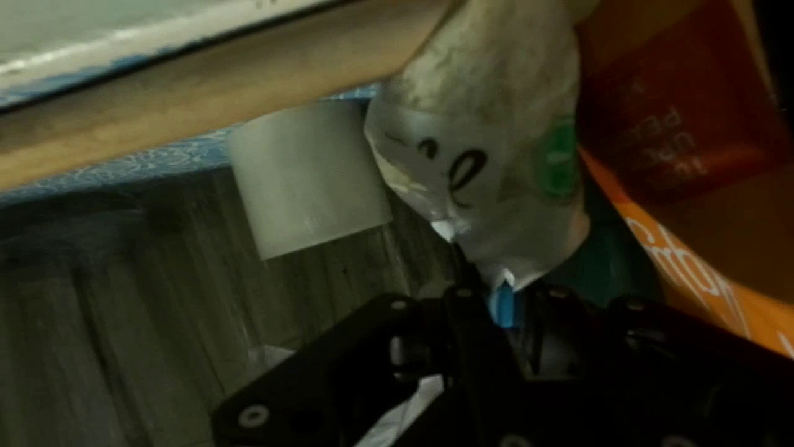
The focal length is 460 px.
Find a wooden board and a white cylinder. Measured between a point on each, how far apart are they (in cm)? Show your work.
Wooden board: pixel (186, 94), depth ≈ 9.4 cm
White cylinder: pixel (309, 180), depth ≈ 16.4 cm
Gap in the image plane ≈ 1.6 cm
Depth gap = 16.4 − 9.4 = 7.0 cm
Total distance = √(gap in the image plane² + depth gap²) = √(1.6² + 7.0²) = 7.2 cm
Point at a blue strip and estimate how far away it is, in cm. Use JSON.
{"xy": [505, 307], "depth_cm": 14.1}
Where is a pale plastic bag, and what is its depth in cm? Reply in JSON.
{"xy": [477, 142], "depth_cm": 11.4}
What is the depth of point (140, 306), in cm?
21.6
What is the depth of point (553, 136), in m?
0.118
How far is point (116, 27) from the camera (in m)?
0.081
